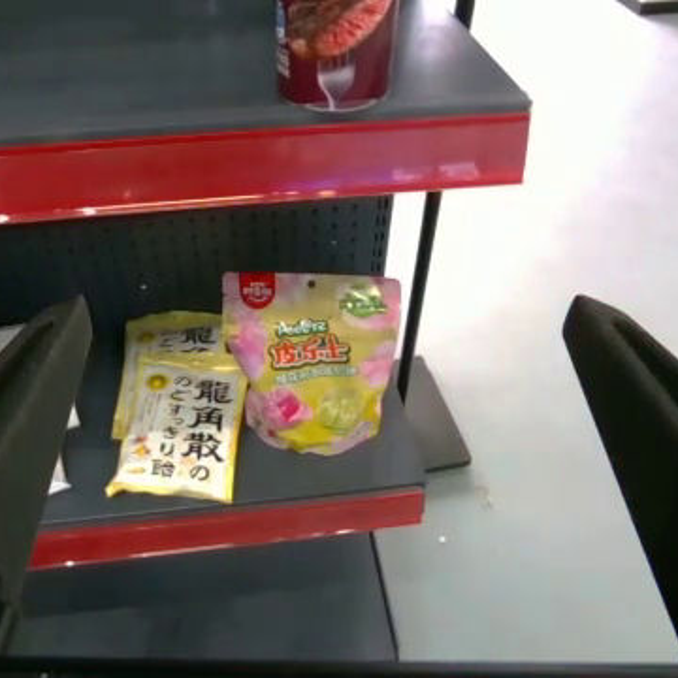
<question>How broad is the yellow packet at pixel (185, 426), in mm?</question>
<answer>It's about 120 millimetres across.</answer>
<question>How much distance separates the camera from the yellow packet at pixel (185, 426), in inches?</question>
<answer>Looks like 27.2 inches.</answer>
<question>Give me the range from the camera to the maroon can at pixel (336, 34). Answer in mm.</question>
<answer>314 millimetres.</answer>
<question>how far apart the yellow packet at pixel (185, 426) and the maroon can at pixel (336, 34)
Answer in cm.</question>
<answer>roughly 47.1 centimetres</answer>
